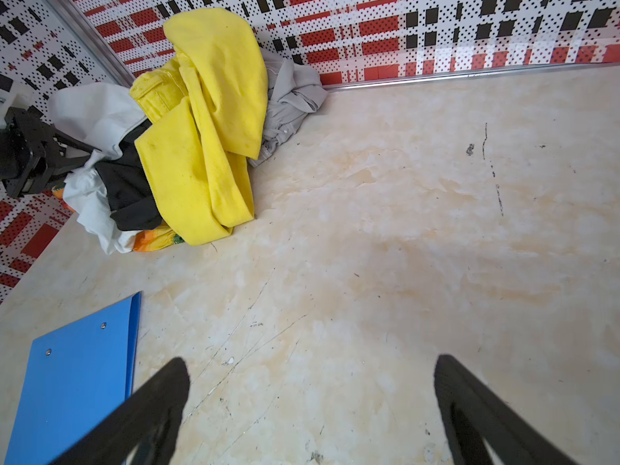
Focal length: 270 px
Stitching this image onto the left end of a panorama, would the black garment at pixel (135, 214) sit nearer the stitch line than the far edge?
no
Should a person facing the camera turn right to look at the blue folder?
yes
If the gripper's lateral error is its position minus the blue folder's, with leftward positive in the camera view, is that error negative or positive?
negative
